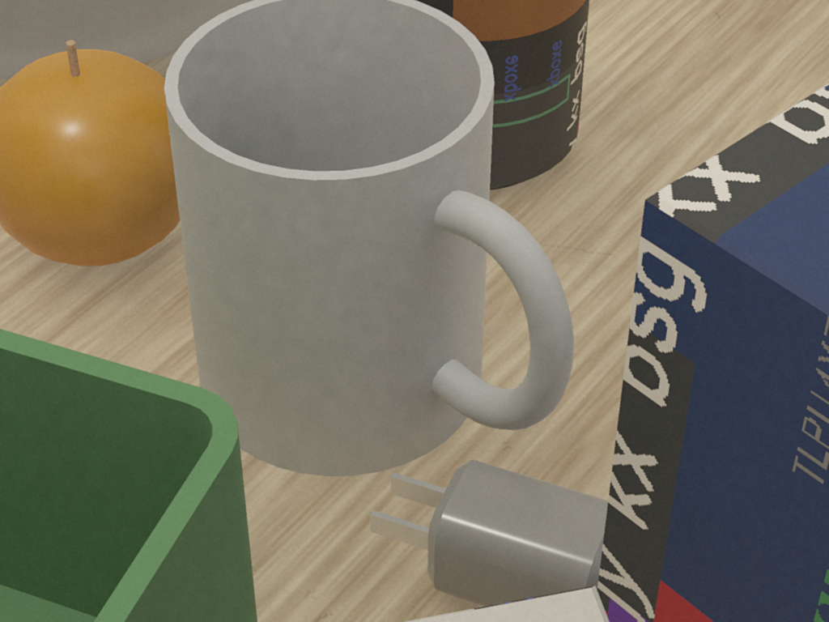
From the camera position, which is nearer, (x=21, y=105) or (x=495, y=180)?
(x=21, y=105)

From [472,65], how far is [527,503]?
104 millimetres

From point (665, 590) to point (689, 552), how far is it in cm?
1.2

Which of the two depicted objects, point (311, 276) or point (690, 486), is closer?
point (690, 486)

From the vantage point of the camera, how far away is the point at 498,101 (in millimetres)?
484

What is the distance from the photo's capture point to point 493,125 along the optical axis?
19.29 inches

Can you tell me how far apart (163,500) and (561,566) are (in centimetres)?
9.0

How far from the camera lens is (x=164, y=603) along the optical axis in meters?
0.307

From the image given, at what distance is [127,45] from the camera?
544mm

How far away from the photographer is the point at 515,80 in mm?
481

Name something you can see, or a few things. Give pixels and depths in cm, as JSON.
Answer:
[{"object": "mug", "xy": [353, 257], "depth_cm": 38.1}]

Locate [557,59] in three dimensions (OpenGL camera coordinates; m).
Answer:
(0.041, 0.072, -0.485)

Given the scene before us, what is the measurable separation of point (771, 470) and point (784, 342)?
0.022 meters

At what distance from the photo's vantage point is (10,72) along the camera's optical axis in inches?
20.68

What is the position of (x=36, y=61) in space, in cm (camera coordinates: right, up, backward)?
(-10.5, 6.9, -47.1)

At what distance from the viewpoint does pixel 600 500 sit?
0.389 metres

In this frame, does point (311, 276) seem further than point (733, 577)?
Yes

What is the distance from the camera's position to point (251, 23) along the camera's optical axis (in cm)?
41.6
